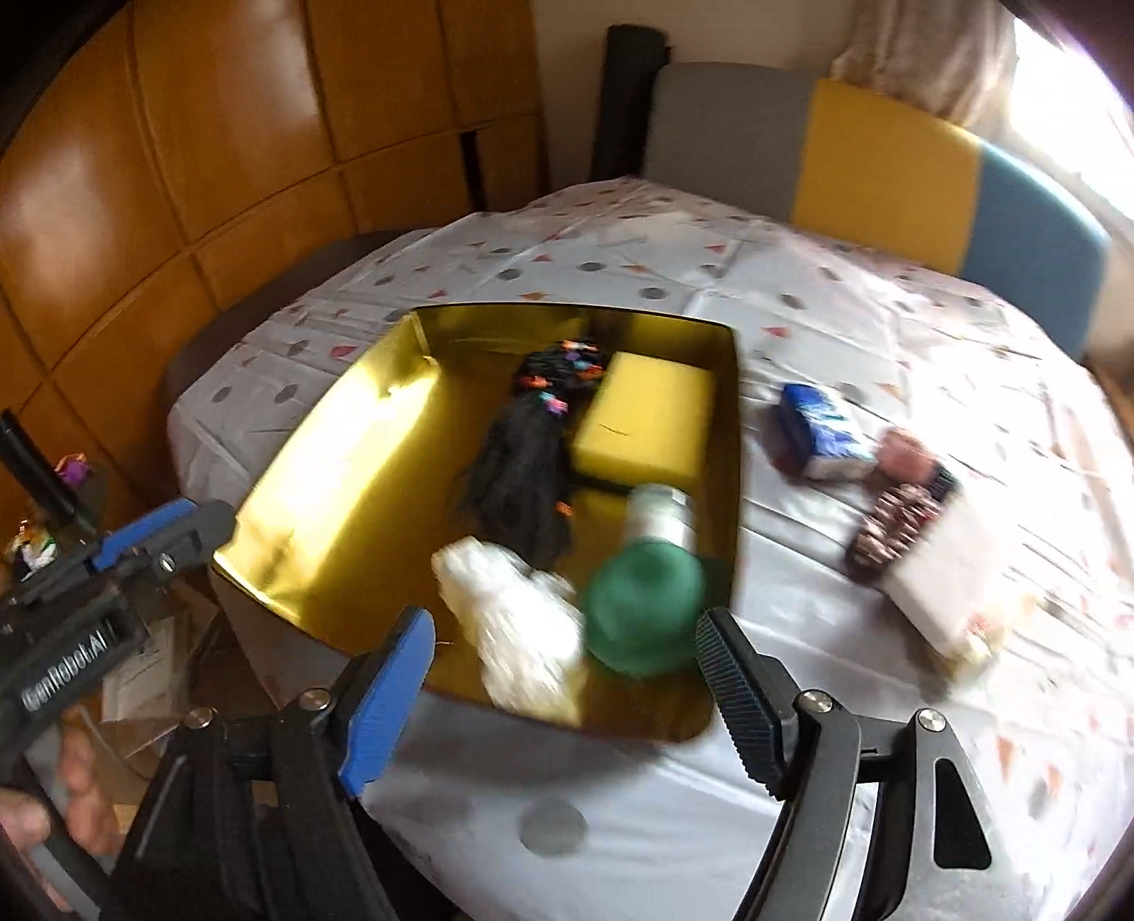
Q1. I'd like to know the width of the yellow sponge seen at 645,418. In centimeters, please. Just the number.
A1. 7.3

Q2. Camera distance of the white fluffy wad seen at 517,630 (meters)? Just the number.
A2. 0.164

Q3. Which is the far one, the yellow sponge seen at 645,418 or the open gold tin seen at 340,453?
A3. open gold tin

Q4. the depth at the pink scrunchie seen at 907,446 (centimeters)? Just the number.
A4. 24.0

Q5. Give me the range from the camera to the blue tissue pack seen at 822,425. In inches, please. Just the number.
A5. 10.1

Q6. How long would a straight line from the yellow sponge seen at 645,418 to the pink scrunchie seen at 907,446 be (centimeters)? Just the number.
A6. 19.9

